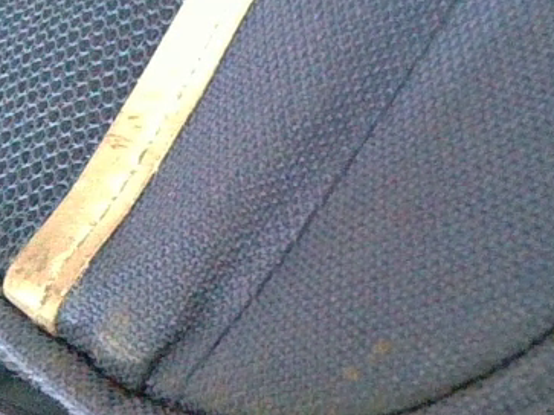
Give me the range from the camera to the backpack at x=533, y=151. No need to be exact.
0.07 m
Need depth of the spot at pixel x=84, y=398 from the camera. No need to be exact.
0.07 m
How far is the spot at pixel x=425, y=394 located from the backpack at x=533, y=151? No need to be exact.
0.03 m
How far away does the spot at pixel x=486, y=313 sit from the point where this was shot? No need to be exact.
0.07 m
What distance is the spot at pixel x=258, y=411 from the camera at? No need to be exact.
0.07 m
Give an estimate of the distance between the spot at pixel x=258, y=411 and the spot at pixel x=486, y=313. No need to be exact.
0.03 m
